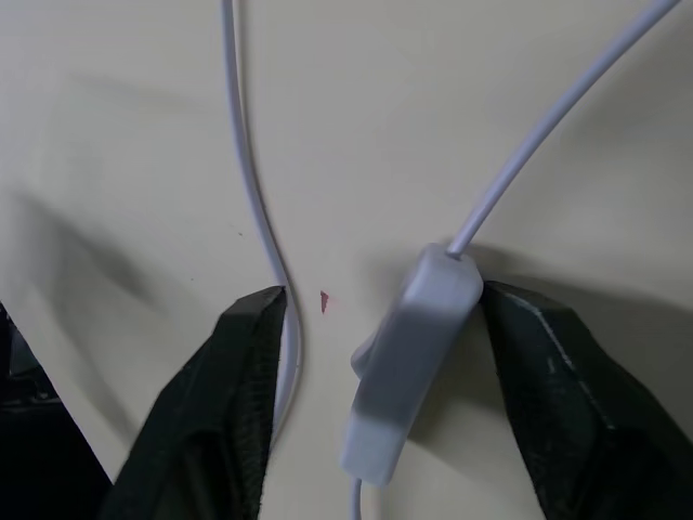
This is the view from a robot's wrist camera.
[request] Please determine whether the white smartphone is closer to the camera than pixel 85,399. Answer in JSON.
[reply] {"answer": null}
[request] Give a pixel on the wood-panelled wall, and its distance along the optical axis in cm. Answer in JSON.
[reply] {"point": null, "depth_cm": null}
[request] I'm checking: the small white oblong inline switch further than 20 centimeters from the camera? Answer in JSON.
[reply] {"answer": false}
